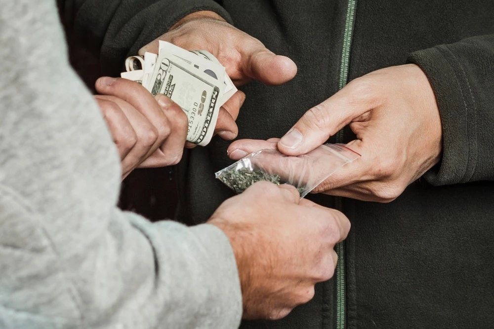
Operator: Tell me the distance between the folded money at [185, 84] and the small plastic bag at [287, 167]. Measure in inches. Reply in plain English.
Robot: ~4.2 inches
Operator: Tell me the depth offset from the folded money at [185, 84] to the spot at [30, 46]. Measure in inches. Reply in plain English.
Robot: Looks like -8.9 inches.
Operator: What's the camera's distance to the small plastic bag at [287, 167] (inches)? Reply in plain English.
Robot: Roughly 18.8 inches from the viewpoint.
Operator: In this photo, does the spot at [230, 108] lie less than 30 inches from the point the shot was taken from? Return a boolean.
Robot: true
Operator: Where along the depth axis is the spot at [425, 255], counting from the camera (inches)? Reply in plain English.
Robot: 19.8 inches or so.
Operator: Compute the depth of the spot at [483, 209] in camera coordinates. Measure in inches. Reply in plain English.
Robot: 19.5 inches or so.
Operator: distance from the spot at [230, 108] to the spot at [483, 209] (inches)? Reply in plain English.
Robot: Roughly 8.4 inches.
